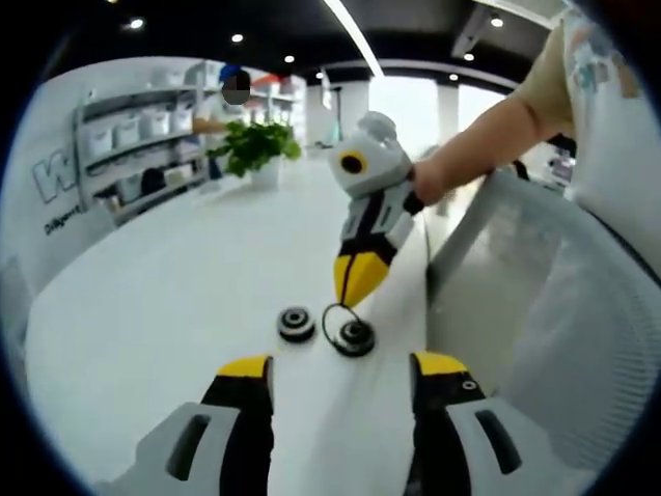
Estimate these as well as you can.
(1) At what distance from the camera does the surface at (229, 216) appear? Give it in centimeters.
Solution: I'd estimate 60.3 centimeters.
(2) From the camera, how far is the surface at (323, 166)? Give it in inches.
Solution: 50.2 inches from the camera.
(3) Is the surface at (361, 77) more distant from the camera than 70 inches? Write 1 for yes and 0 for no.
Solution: 1
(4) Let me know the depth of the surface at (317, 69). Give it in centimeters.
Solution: I'd estimate 375.8 centimeters.
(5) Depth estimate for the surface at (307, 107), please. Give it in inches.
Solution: About 171.8 inches from the camera.
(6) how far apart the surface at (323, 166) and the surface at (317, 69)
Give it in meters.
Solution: It's about 4.320 meters.
